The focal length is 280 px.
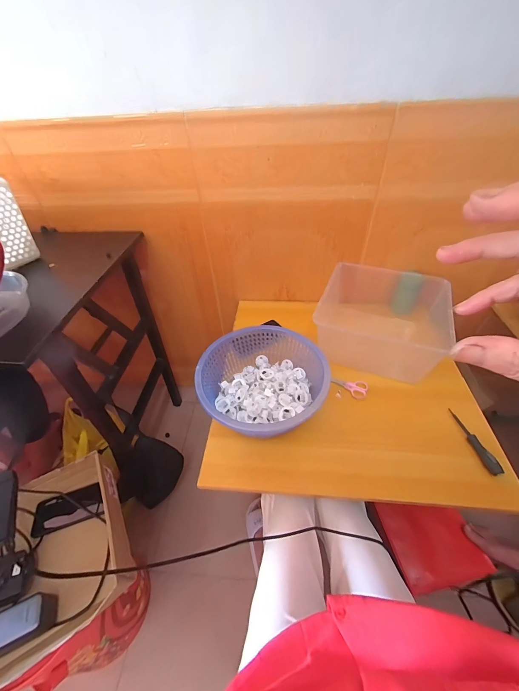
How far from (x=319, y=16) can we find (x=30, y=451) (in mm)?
1403

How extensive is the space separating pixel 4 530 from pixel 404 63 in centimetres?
93.8

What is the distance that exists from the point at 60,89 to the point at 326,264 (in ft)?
3.757

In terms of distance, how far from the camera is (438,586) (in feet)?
2.358

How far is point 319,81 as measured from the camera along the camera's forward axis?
0.604 meters

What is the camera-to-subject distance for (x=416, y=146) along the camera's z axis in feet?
1.960

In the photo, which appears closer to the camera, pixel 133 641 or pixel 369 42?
pixel 369 42

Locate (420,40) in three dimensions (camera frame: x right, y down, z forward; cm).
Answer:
(29.1, -55.3, 50.8)

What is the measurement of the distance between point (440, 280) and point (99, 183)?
3.003 feet

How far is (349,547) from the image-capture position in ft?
1.677

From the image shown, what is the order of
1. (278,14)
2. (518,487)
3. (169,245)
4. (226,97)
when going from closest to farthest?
1. (518,487)
2. (278,14)
3. (226,97)
4. (169,245)

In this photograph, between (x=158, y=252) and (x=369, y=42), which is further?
(x=158, y=252)

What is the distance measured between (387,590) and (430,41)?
3.160ft

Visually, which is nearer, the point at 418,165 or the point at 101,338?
the point at 418,165

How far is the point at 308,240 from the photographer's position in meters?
0.784

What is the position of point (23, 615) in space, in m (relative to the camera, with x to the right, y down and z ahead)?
(-0.408, 0.468, 0.485)

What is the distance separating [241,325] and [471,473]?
0.643m

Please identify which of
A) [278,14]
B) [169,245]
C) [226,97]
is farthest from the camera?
[169,245]

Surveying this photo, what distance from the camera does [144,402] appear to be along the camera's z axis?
0.906m

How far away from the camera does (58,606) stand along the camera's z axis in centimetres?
52.8

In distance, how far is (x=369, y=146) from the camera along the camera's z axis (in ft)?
2.030

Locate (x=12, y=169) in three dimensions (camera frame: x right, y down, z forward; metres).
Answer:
(-0.629, -0.448, 0.713)

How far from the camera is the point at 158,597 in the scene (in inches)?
31.70
